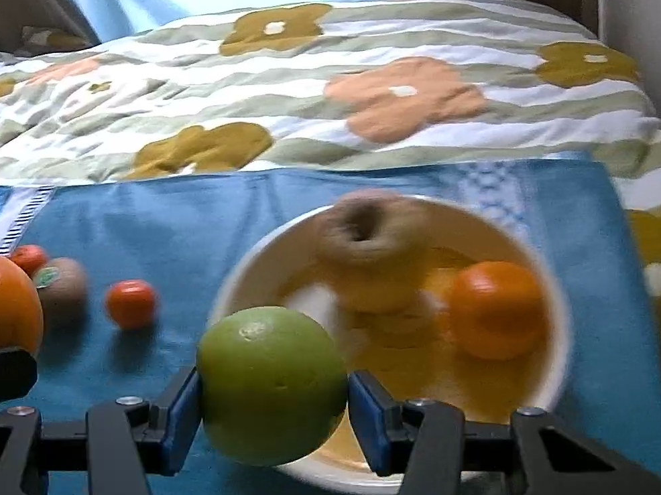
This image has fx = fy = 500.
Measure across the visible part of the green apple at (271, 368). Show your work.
Physical span ≈ 4.5 cm
Endpoints: (265, 307), (282, 464)
Span in pixels = √((282 - 265)² + (464 - 307)²) = 158 px
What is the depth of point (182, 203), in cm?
43.6
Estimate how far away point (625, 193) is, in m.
0.559
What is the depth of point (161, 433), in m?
0.099
